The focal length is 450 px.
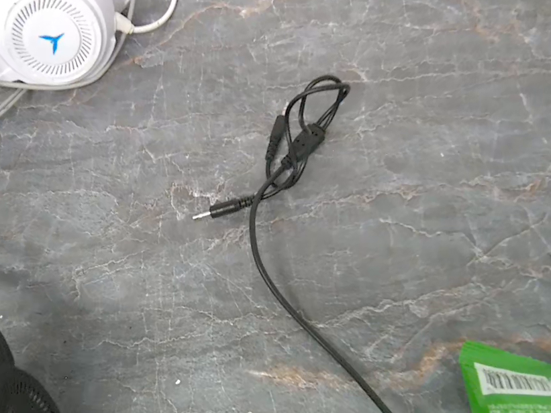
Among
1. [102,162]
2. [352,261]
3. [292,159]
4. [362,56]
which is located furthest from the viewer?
[362,56]

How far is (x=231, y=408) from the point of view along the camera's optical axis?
24.8cm

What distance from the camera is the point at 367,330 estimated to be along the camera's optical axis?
0.27 metres

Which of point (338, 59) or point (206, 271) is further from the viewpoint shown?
point (338, 59)

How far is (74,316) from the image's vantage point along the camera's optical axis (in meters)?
0.28

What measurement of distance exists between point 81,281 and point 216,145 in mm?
133

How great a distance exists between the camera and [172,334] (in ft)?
0.89

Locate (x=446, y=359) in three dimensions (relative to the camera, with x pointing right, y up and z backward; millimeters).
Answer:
(90, -79, -258)

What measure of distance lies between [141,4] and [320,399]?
1.140 feet

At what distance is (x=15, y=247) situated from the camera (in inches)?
12.01

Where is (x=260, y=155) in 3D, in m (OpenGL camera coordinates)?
(-0.014, 0.032, -0.327)

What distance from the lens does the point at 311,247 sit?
0.29 metres

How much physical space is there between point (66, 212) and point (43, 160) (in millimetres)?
55

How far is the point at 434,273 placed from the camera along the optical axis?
281 millimetres

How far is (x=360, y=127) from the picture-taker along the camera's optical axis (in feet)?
1.09

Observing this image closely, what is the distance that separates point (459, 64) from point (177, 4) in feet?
0.76

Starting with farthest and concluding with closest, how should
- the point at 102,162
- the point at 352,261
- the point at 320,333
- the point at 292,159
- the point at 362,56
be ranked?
the point at 362,56 > the point at 102,162 > the point at 292,159 > the point at 352,261 > the point at 320,333

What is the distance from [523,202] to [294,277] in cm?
14.0

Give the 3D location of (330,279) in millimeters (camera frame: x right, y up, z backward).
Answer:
(31, -43, -282)

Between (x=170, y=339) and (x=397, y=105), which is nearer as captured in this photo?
(x=170, y=339)

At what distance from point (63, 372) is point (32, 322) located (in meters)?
0.04

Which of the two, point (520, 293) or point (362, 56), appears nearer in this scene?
point (520, 293)

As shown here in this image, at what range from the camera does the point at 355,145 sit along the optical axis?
325 millimetres
